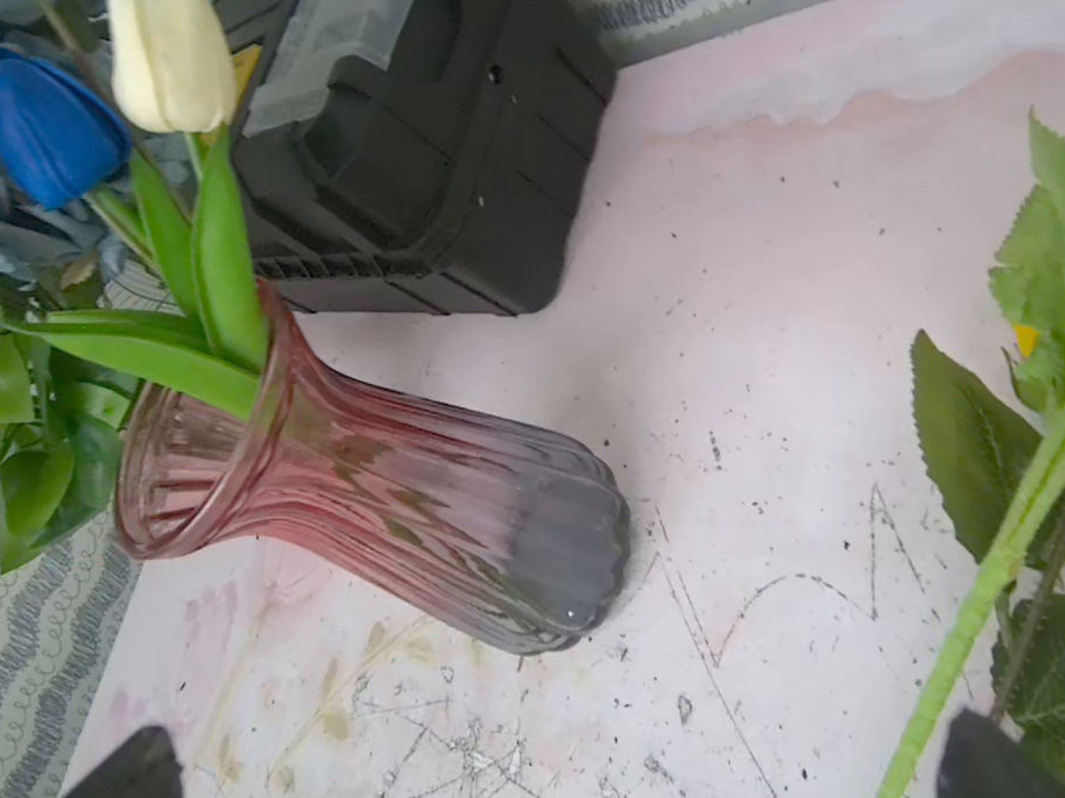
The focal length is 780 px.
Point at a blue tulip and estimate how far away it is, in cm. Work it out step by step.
Location: (53, 127)
Endpoints: (5, 166), (83, 82)
Apparent size = √((83 − 5)² + (166 − 82)²) = 115 px
True size ≈ 3.3 cm
Depth = focal length × true size ÷ apparent size = 780 × 3.3 ÷ 115 = 22.4 cm
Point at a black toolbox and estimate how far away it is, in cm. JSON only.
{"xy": [416, 196], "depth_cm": 41.4}
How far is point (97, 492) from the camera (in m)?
0.355
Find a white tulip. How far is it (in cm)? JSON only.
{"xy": [169, 56], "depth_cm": 23.1}
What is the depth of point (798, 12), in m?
0.458
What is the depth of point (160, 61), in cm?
23.0
